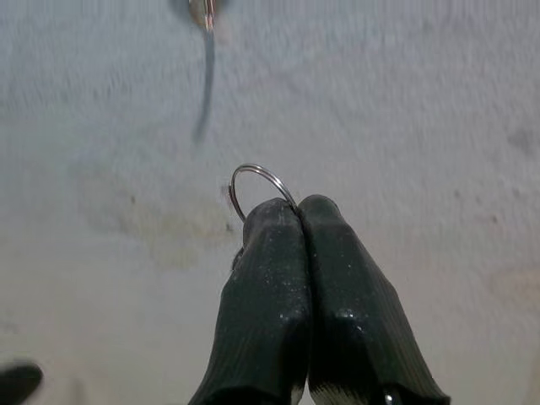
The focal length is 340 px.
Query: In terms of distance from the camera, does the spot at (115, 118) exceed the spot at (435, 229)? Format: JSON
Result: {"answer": true}
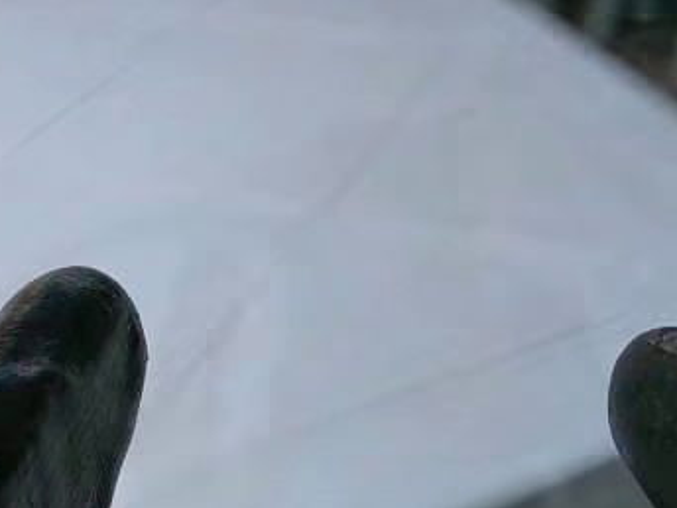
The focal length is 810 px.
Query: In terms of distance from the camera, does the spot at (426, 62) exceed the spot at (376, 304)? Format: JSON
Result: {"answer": true}
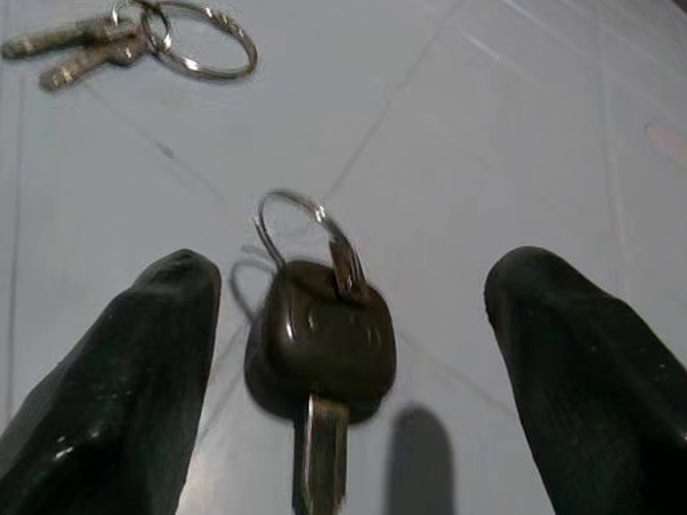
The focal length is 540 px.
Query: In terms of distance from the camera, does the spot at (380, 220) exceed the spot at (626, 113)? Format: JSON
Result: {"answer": false}
